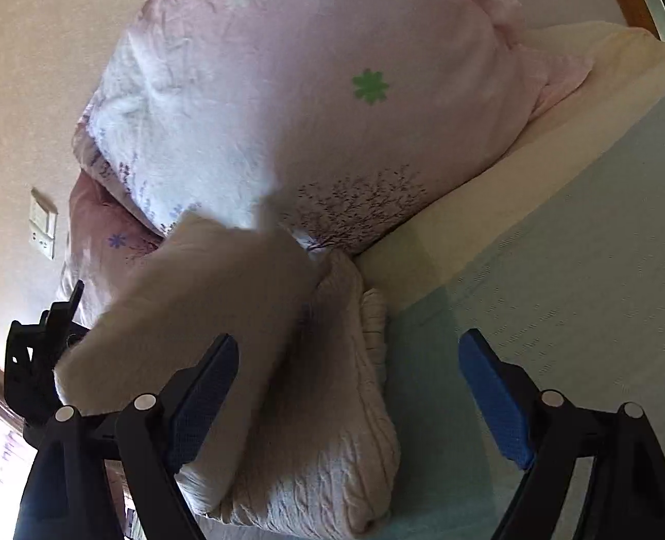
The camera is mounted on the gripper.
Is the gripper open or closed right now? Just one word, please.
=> Open
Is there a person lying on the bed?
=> No, nobody can be seen on the bed.
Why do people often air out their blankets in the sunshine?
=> Sunshine and fresh air help dry out moisture and leave blankets smelling fresher.
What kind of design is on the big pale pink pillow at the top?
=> It has dark, branching sprigs that look like tiny flowers or leaves, plus a single green flower shape.
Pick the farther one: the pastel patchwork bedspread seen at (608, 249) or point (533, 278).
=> It would be point (533, 278).
